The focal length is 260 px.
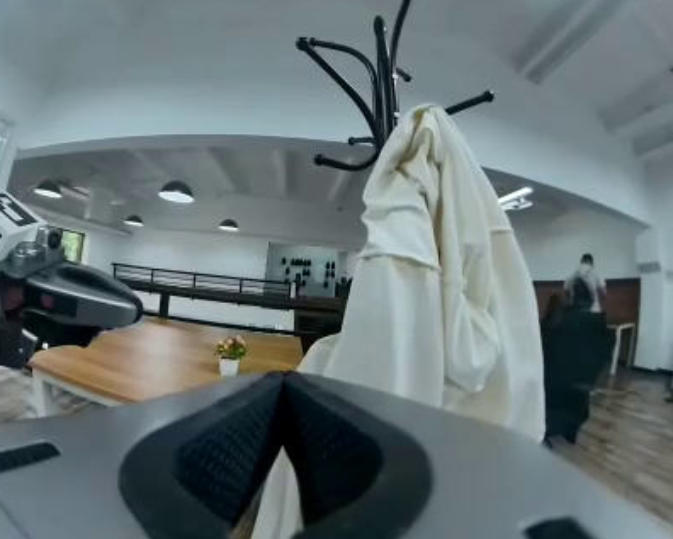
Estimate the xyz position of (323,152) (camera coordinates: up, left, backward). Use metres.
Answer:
(0.915, 0.078, -1.891)

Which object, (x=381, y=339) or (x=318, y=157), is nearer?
(x=381, y=339)

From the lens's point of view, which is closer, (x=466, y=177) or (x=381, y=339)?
(x=381, y=339)

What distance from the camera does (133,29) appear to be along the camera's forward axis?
4.583 ft

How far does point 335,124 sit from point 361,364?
6.285 ft

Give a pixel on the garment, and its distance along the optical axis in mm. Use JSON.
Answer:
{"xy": [442, 271], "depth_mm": 245}

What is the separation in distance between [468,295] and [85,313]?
1.162ft

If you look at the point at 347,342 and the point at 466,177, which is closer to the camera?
the point at 347,342

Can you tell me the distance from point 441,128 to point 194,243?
703.4 centimetres

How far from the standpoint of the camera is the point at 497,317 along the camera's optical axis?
0.24 m

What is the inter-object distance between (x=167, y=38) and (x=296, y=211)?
5.02 meters

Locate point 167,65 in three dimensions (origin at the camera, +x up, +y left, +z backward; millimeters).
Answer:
(1791, 1397, -1518)

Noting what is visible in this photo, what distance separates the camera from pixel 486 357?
0.740ft

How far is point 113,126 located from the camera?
1.44m

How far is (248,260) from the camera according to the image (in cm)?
661.7

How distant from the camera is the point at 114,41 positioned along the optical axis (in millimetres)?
1368

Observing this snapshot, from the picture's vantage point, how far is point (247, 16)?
1.62m

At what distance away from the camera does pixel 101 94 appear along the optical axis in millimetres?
1403
